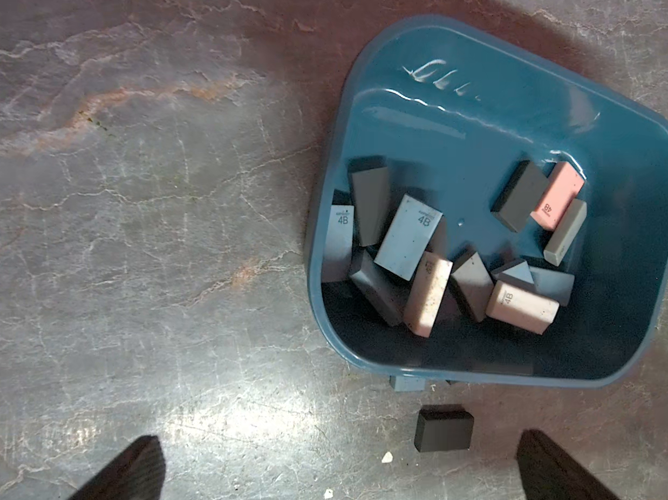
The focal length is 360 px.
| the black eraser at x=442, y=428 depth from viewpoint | 27 centimetres |
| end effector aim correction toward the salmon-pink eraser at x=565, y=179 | Right by 17 centimetres; up by 1 centimetre |
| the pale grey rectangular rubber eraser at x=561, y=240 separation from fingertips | 25 centimetres |
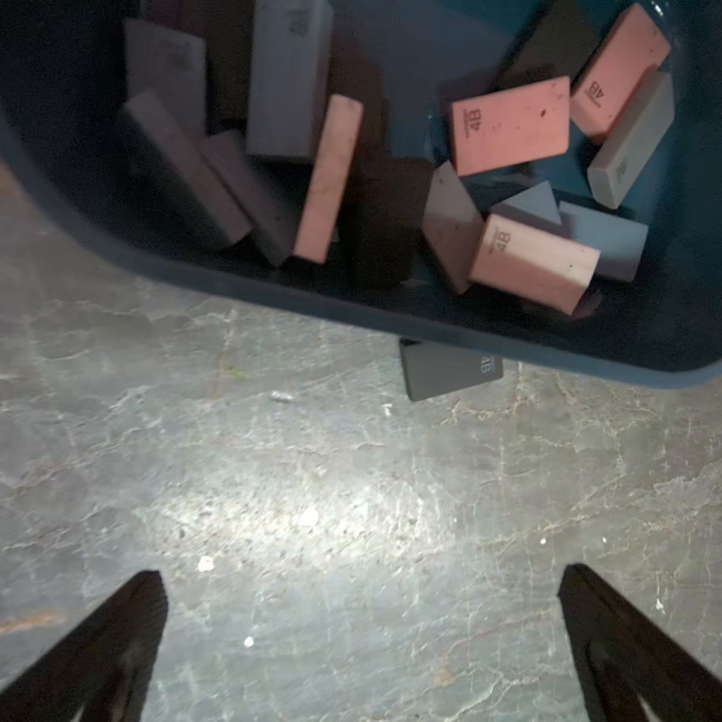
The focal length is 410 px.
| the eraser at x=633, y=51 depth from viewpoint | 17 centimetres |
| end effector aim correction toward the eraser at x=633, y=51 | Right by 11 centimetres; up by 12 centimetres |
